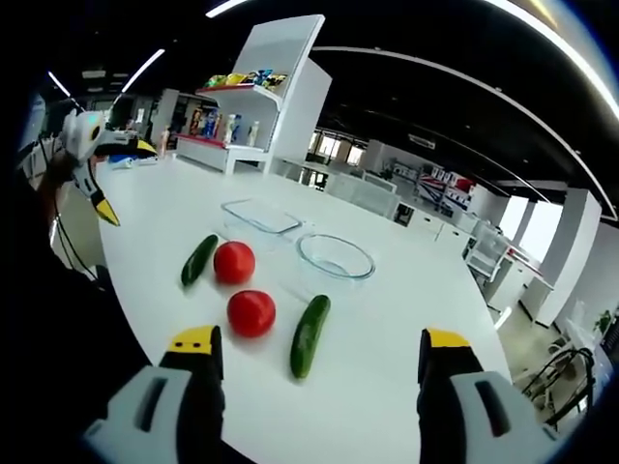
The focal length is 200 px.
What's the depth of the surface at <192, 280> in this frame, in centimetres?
Depth: 27.5 cm.
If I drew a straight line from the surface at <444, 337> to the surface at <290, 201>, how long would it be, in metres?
Roughly 0.836 m in a straight line.
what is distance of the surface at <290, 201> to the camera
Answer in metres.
The camera is 0.873 m from the surface at <290, 201>.
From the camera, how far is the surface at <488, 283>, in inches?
84.3 in or so.
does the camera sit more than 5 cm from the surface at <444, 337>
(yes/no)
yes
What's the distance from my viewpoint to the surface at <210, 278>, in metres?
Approximately 0.311 m.
